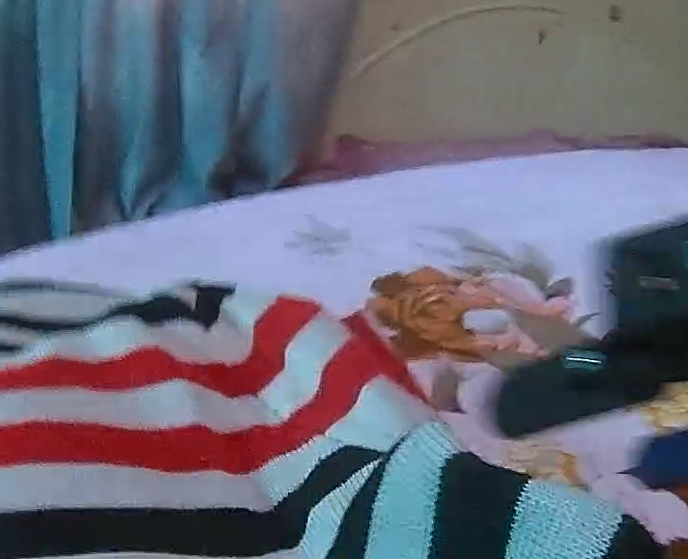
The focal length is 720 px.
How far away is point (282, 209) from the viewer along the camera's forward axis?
0.591 metres

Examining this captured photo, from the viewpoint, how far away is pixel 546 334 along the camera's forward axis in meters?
0.417

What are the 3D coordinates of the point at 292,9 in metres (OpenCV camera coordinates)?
(-0.123, -0.590, 1.479)

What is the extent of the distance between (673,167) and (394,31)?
1.109 meters

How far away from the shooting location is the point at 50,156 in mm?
1391

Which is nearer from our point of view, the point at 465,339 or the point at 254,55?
the point at 465,339

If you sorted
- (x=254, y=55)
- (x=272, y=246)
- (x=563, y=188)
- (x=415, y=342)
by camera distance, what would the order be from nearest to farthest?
1. (x=415, y=342)
2. (x=272, y=246)
3. (x=563, y=188)
4. (x=254, y=55)

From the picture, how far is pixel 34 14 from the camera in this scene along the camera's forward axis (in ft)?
4.262

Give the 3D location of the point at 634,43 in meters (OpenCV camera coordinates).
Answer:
(0.861, -0.782, 2.050)

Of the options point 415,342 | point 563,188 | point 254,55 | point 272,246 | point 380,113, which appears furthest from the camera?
point 380,113

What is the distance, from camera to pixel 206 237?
0.539 metres

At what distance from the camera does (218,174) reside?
1.526 metres

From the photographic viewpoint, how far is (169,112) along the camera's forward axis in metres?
1.460

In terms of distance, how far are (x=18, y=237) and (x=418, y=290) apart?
1227 millimetres

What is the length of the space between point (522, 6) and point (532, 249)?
5.049 ft

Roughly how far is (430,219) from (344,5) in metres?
1.134

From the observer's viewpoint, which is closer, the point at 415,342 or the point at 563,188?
the point at 415,342

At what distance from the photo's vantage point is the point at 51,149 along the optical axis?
54.46 inches

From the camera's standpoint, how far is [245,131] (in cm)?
153.1

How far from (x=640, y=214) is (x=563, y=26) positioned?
4.977 ft

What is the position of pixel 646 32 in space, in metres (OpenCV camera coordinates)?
(0.906, -0.832, 2.052)

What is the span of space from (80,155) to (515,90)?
1.161 metres
